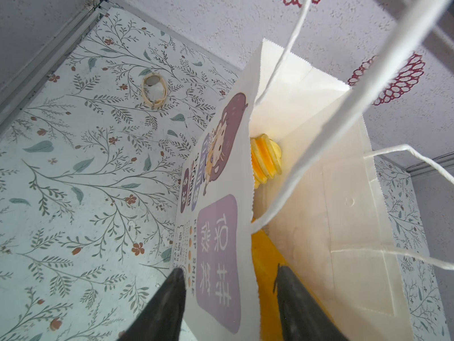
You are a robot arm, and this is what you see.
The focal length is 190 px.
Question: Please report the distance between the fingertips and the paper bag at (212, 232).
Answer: 4.9 cm

